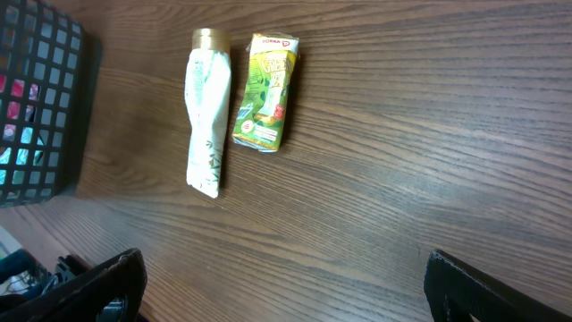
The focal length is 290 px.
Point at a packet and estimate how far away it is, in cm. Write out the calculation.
Pixel: (259, 125)
Edge pixels: (254, 148), (277, 33)
Size in the image = √((277 - 254)² + (148 - 33)²) = 117 px
True size ≈ 13.3 cm
Depth = focal length × true size / size in the image = 290 × 13.3 / 117 = 33.0 cm
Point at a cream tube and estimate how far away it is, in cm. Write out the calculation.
Pixel: (207, 80)
Edge pixels: (207, 29), (207, 194)
Size in the image = 194 - 29 = 165 px
True size ≈ 21.1 cm
Depth = focal length × true size / size in the image = 290 × 21.1 / 165 = 37.1 cm
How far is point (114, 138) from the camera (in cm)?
52.5
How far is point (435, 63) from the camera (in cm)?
28.7
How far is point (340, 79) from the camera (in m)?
0.334
